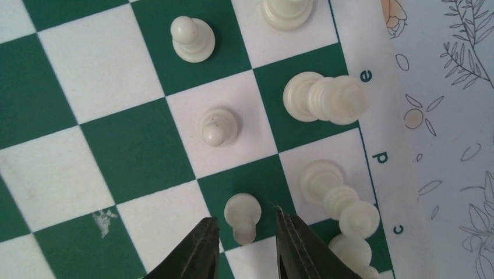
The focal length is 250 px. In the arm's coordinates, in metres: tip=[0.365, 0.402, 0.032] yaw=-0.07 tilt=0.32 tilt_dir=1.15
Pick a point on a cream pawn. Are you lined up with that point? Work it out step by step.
Cream pawn: at (243, 215)
Where the gripper would land: (251, 224)
Offset right in the picture ≈ -0.003 m
Offset up in the picture ≈ 0.002 m
Picture right, in the arm's axes = (cos(yaw), sin(yaw)) = (cos(-0.07), sin(-0.07)) = (0.998, -0.070)
Picture up, in the arm's axes = (-sin(yaw), cos(yaw)) = (0.070, 0.998)
Move = offset right × picture right + offset up × picture up = -0.003 × (0.998, -0.070) + 0.002 × (0.070, 0.998) = (-0.003, 0.002) m
Target = tip + move = (0.365, 0.402) + (-0.003, 0.002) = (0.362, 0.404) m
Distance to move = √((-0.003)² + 0.002²) = 0.004 m
Lined up (within 0.02 m)? 0.004 < 0.02, so yes
